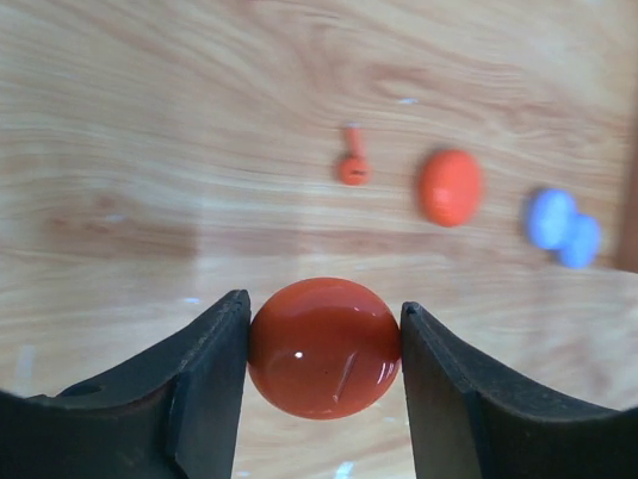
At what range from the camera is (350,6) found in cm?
24.5

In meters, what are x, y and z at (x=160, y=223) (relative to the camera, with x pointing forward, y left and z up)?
(0.203, 0.069, 0.007)

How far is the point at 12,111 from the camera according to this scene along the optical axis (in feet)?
0.546

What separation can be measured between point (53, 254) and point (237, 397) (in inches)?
4.23

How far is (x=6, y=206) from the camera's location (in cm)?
16.9

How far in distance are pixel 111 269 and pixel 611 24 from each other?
1.509ft

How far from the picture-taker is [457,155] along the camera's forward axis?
285 millimetres

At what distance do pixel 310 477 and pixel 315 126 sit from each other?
204mm

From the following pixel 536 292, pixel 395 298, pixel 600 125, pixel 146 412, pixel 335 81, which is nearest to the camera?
pixel 146 412

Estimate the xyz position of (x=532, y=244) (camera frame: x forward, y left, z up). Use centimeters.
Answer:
(38.5, -17.8, -0.5)

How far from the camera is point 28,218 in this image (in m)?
0.173

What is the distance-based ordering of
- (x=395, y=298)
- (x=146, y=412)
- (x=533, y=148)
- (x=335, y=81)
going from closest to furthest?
(x=146, y=412) → (x=335, y=81) → (x=395, y=298) → (x=533, y=148)

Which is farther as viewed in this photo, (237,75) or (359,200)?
(359,200)

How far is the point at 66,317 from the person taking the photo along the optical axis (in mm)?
186

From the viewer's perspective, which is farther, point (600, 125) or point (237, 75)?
point (600, 125)

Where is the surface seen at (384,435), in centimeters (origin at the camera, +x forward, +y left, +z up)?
(30.9, -4.4, -13.2)

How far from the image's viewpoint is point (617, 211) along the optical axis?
47.7 centimetres

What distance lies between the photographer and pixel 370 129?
265 mm

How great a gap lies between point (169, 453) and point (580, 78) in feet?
1.448

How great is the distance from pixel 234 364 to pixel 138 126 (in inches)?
4.80

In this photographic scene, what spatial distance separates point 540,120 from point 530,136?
0.062ft

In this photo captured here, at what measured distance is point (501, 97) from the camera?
0.333m

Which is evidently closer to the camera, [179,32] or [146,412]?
[146,412]
